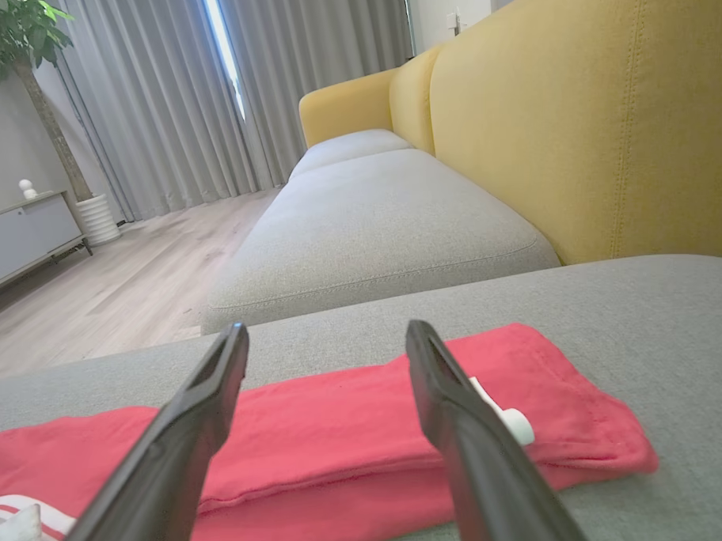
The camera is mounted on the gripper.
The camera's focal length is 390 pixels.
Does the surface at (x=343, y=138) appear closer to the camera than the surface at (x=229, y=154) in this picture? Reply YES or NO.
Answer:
YES
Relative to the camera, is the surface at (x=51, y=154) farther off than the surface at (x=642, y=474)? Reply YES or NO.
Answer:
YES
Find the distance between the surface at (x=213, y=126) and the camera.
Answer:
11.2ft
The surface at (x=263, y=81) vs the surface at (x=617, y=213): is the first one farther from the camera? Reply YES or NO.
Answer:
YES
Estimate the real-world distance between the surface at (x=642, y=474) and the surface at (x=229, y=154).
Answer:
12.3ft
